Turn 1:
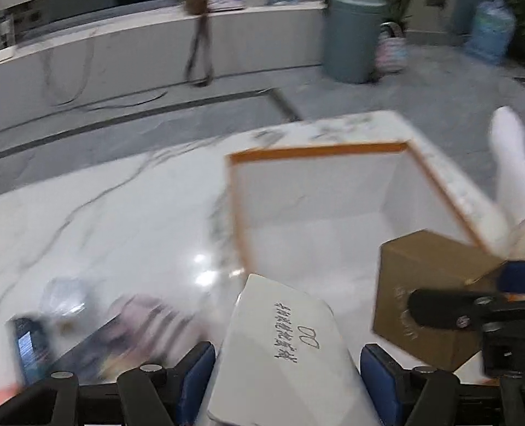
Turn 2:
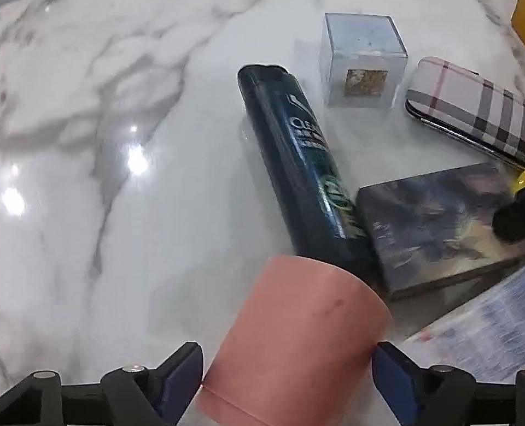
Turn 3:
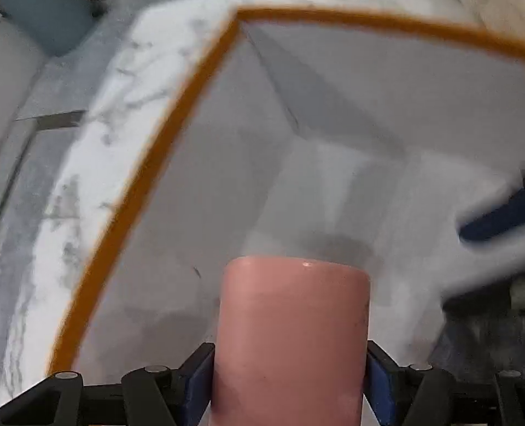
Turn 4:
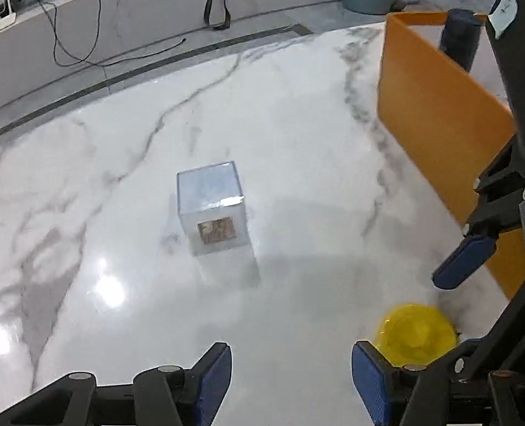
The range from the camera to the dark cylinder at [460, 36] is 27 centimeters.
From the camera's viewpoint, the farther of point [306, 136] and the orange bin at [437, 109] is point [306, 136].
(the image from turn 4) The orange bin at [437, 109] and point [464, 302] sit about 15 centimeters from each other.
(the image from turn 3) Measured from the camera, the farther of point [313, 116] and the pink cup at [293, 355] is point [313, 116].
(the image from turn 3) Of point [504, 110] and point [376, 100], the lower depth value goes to point [504, 110].
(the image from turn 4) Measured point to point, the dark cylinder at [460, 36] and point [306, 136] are 17 centimeters apart.
